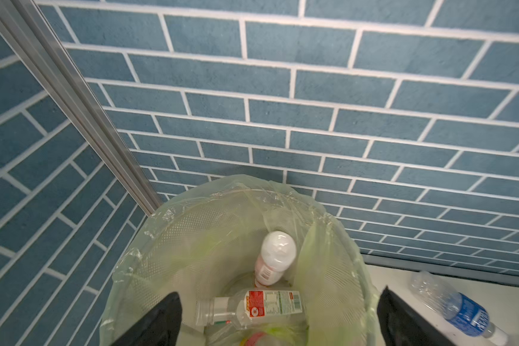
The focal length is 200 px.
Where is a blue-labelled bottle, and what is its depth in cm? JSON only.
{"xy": [461, 311], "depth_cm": 40.7}
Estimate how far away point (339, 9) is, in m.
0.198
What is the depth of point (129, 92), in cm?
29.6
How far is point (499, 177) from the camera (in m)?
0.313
